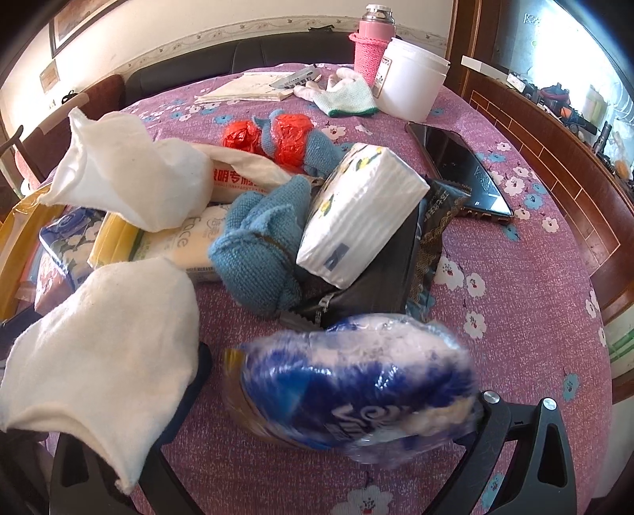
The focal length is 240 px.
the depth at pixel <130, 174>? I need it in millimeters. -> 88
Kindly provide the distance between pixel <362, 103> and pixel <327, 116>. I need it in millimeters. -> 46
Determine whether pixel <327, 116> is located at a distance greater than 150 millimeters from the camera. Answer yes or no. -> Yes.
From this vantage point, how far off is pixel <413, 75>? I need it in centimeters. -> 19.6
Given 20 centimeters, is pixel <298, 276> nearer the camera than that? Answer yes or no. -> Yes.
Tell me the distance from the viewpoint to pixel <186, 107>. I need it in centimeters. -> 32.1
